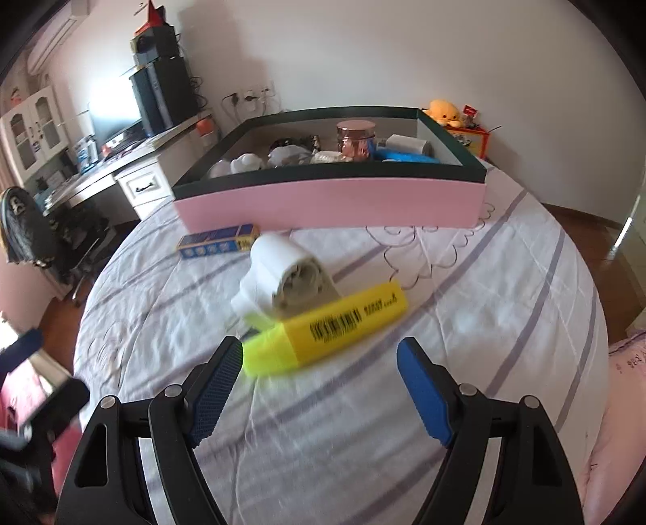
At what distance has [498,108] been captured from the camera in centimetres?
85.8

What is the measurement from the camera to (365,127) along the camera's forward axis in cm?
23.5

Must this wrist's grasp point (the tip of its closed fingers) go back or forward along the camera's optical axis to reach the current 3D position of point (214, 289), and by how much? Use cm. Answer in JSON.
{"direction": "forward", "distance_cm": 5.0}

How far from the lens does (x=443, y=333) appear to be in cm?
13.3

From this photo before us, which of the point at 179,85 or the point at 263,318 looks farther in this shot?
the point at 179,85

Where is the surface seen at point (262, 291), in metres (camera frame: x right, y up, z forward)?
(-0.030, -0.008, 0.130)

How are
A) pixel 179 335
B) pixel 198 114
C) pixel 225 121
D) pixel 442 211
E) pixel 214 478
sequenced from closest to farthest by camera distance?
pixel 214 478 → pixel 179 335 → pixel 442 211 → pixel 198 114 → pixel 225 121

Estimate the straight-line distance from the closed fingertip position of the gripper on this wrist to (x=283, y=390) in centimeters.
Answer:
3.2

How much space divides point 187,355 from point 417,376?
0.138 m

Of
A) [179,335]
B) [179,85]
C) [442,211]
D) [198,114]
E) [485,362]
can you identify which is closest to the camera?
[485,362]

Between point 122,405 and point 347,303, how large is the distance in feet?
0.404

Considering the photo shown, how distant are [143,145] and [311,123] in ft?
2.928

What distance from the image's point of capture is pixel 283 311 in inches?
5.47

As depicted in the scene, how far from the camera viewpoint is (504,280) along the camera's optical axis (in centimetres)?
14.8

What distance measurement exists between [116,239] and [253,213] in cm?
224.5

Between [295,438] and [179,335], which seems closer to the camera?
[295,438]

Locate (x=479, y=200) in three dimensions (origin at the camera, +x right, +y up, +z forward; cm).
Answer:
(13.6, 6.4, 17.1)

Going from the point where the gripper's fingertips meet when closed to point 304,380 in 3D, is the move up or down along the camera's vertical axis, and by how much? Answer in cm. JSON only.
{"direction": "down", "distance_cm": 2.0}

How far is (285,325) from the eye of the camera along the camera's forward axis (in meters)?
0.132

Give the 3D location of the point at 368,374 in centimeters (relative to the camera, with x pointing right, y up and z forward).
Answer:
(2.7, -5.3, 12.6)

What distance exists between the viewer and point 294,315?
0.142 meters

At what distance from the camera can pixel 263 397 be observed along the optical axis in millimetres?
123

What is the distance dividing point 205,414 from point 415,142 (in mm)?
342

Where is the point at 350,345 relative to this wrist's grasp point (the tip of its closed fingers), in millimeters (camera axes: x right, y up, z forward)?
(17, -3, 10)

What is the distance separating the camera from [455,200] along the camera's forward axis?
0.175 metres

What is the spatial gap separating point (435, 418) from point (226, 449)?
0.105 m
